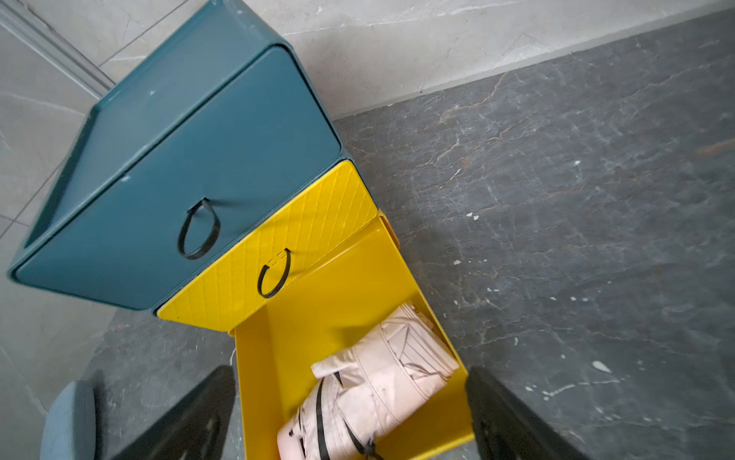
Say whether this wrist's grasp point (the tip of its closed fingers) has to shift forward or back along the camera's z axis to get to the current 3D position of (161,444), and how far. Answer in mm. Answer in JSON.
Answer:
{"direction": "back", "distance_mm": 34}

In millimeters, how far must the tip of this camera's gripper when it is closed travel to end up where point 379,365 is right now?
119

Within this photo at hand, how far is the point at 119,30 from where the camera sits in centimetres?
44.4

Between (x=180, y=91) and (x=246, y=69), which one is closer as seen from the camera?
(x=246, y=69)

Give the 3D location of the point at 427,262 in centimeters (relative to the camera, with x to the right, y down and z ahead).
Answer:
(7.9, 3.2, 27.7)

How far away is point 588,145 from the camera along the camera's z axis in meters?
0.263

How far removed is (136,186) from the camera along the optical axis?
13.3 cm

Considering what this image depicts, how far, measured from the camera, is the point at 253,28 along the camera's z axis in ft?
0.453

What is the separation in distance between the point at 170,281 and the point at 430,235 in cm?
24.3

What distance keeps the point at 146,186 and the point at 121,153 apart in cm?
2.4

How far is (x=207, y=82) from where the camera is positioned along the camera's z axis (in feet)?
0.426

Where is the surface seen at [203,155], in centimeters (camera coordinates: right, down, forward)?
(-8.1, -3.7, 13.8)

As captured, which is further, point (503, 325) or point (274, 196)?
point (503, 325)

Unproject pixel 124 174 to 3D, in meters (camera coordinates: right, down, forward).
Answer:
(-0.115, -0.026, 0.129)

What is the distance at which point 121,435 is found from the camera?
0.345 metres

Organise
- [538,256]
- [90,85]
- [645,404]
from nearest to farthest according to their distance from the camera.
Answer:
[645,404]
[538,256]
[90,85]

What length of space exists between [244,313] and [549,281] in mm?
275

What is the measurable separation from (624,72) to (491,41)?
15.3 cm

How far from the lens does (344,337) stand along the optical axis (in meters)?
0.276

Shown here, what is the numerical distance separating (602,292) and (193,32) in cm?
38.6

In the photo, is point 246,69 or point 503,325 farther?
point 503,325

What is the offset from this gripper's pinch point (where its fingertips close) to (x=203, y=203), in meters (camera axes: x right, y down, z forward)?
(-0.086, -0.065, 0.051)

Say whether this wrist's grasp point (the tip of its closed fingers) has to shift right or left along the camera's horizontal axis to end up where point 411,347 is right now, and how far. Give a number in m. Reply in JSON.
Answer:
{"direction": "right", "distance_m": 0.044}

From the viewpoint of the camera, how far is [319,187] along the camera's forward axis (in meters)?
0.185

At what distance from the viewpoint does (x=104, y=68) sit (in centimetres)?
51.3

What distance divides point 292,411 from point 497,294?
0.748 ft

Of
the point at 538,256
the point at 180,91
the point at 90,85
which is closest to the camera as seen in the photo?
the point at 180,91
